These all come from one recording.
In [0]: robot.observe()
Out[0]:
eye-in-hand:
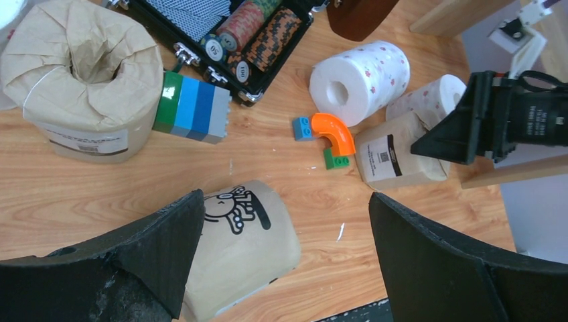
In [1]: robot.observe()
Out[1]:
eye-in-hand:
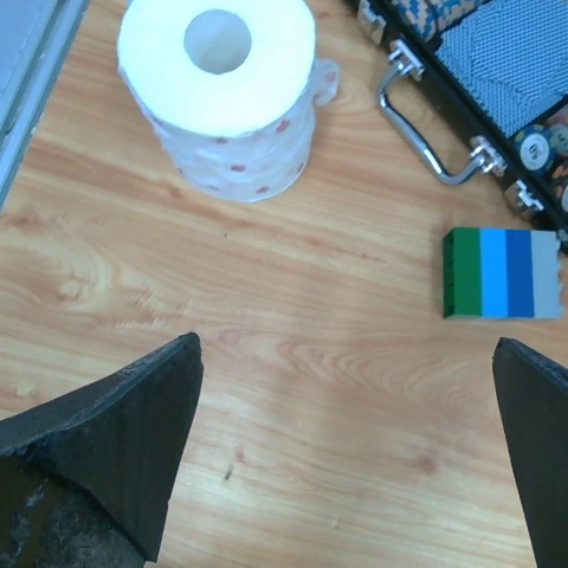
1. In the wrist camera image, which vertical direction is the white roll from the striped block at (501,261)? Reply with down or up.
up
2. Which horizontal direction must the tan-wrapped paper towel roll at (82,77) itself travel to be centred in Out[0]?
right
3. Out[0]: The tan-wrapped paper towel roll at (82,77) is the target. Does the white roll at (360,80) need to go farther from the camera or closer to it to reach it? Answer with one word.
closer
